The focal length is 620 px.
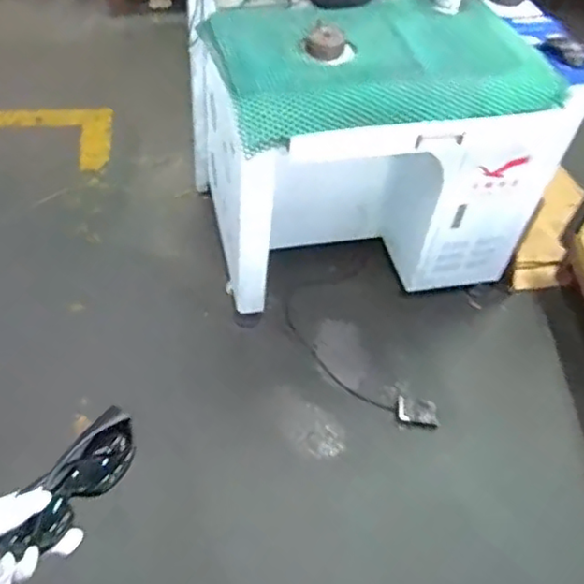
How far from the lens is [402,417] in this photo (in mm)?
1698

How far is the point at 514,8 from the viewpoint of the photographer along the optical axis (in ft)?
5.426

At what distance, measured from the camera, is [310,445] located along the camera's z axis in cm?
164.4

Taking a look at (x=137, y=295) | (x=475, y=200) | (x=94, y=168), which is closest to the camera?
(x=475, y=200)

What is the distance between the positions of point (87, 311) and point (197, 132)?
69.0cm

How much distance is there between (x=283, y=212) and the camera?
181.8 centimetres

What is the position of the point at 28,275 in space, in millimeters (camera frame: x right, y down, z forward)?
(-844, -53, 1952)

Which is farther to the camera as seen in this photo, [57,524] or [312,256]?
[312,256]

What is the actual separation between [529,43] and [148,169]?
1.345 metres

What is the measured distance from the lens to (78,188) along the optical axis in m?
2.158

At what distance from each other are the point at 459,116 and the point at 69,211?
135.3cm

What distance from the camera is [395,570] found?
1.412m

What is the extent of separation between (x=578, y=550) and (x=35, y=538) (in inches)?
58.37

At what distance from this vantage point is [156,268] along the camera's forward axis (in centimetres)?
196.0

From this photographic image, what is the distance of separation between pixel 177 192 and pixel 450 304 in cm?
100.7

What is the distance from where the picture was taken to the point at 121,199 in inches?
85.15

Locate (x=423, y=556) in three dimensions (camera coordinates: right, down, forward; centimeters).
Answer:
(29.2, 59.0, 141.4)

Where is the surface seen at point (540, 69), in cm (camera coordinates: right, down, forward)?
(55.5, -49.9, 141.1)

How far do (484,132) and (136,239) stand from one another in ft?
3.818

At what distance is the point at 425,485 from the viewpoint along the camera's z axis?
5.145ft

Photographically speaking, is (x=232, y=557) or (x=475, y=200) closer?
(x=232, y=557)

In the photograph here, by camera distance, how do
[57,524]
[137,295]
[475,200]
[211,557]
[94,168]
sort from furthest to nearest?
[94,168] → [137,295] → [475,200] → [211,557] → [57,524]
